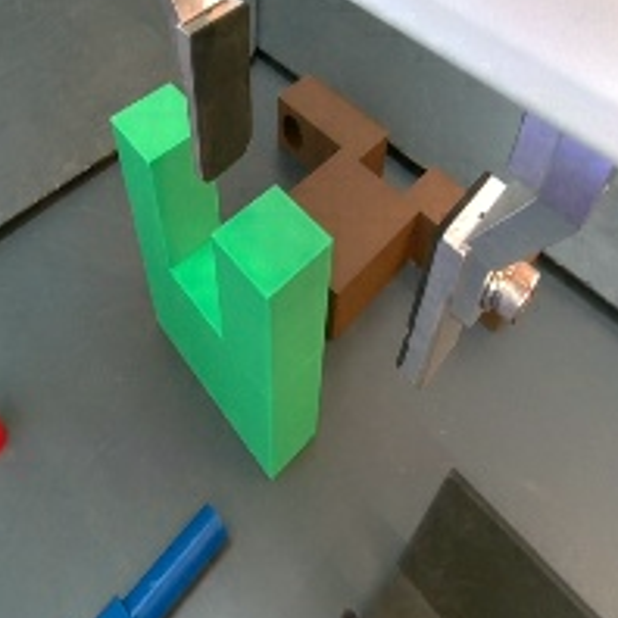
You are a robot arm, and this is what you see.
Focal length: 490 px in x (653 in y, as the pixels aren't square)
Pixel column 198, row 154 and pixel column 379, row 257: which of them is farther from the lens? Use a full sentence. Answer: Of pixel column 198, row 154 and pixel column 379, row 257, the one farther from the camera is pixel column 379, row 257.
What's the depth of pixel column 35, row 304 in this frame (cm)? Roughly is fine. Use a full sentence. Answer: In this image, the depth of pixel column 35, row 304 is roughly 28 centimeters.
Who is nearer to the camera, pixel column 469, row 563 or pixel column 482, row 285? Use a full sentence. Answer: Checking pixel column 469, row 563 against pixel column 482, row 285, the one with less depth is pixel column 482, row 285.
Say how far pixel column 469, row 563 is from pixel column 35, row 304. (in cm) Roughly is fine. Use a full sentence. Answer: The segment joining pixel column 469, row 563 and pixel column 35, row 304 has a length of 25 centimeters.
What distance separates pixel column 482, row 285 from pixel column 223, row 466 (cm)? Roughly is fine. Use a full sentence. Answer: distance from pixel column 482, row 285 to pixel column 223, row 466 is roughly 16 centimeters
